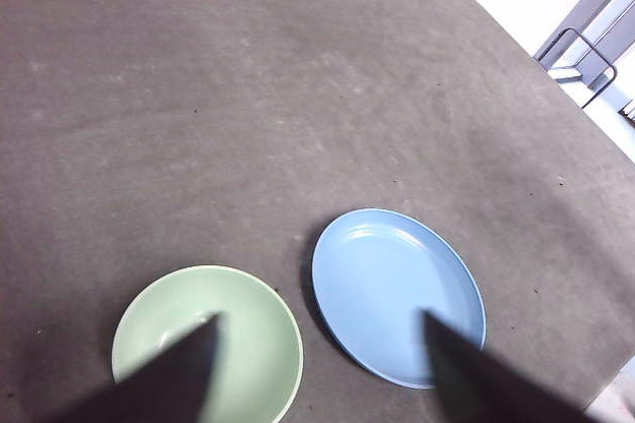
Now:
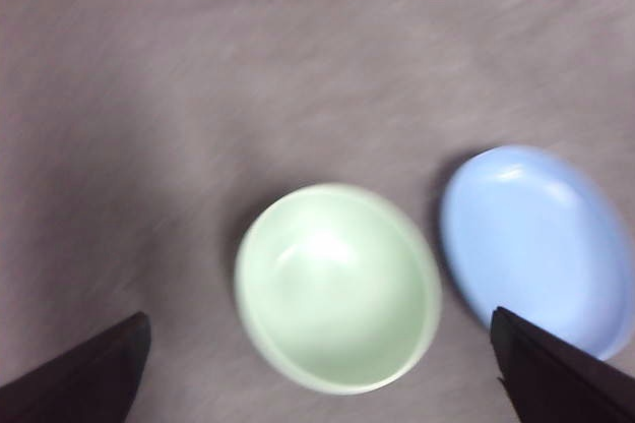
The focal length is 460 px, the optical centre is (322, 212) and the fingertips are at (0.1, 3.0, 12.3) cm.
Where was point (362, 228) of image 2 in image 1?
[237, 297]
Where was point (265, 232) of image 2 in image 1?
[142, 314]
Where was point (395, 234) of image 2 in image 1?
[266, 298]
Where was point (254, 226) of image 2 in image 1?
[127, 310]
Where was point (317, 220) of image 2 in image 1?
[194, 296]
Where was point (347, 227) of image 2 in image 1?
[224, 299]
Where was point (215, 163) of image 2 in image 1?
[93, 264]
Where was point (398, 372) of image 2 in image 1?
[275, 420]
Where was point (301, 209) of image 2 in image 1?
[177, 289]
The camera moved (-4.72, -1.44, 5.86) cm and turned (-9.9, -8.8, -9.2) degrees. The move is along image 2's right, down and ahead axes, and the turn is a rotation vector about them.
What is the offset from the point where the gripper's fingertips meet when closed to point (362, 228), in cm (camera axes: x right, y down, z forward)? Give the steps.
Same point in image 1: (237, 297)
Lens distortion: small
Corrected for the turn = (237, 297) rotated by (9.9, 8.8, 9.2) degrees = (303, 207)
Shift in x = 303 - 362 = -59 px
Pixels from centre = 303 - 322 = -19 px
Depth = (focal length * move right - pixels from centre * move ahead) / shift = (460 * (-4.72) - (-19) * 5.86) / (-59) = (-2171.2 - (-111.34)) / (-59) = -2059.86 / (-59) = 34.9 cm
Right of the camera = (x - centre x) * depth / focal length = (362 - 322) * 34.9 / 460 = 3.0 cm
Down from the camera = (y - centre y) * depth / focal length = (228 - 212) * 34.9 / 460 = 1.2 cm
From the fingertips = (right, down, depth) - fingertips = (3.0, 1.2, 34.9) - (0.1, 3.0, 12.3) = (2.9, -1.8, 22.6) cm
Would closing now pinch that exact spot? no
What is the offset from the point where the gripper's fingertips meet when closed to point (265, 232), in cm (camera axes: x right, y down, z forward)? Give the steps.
Same point in image 1: (142, 314)
Lens distortion: small
Corrected for the turn = (142, 314) rotated by (9.9, 8.8, 9.2) degrees = (215, 208)
Shift in x = 215 - 265 = -50 px
Pixels from centre = 215 - 322 = -107 px
Depth = (focal length * move right - pixels from centre * move ahead) / shift = (460 * (-4.72) - (-107) * 5.86) / (-50) = (-2171.2 - (-627.02)) / (-50) = -1544.18 / (-50) = 30.9 cm
Right of the camera = (x - centre x) * depth / focal length = (265 - 322) * 30.9 / 460 = -3.8 cm
Down from the camera = (y - centre y) * depth / focal length = (232 - 212) * 30.9 / 460 = 1.3 cm
From the fingertips = (right, down, depth) - fingertips = (-3.8, 1.3, 30.9) - (0.1, 3.0, 12.3) = (-3.9, -1.7, 18.6) cm
Would closing now pinch that exact spot? no
